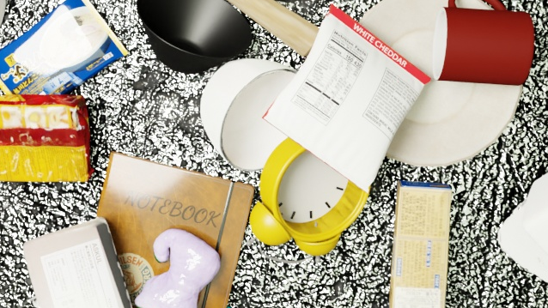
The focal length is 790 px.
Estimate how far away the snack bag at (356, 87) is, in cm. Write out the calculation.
Edge pixels: (383, 42), (314, 155)
Physical size ≈ 13.1 cm
Size in pixels = sqrt((383 - 314)^2 + (155 - 42)^2) = 132 px
Depth = focal length * physical size / size in pixels = 790 * 13.1 / 132 = 78.4 cm
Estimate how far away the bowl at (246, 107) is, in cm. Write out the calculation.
Edge pixels: (248, 58), (248, 171)
Physical size ≈ 11.5 cm
Size in pixels = 171 - 58 = 113 px
Depth = focal length * physical size / size in pixels = 790 * 11.5 / 113 = 80.4 cm
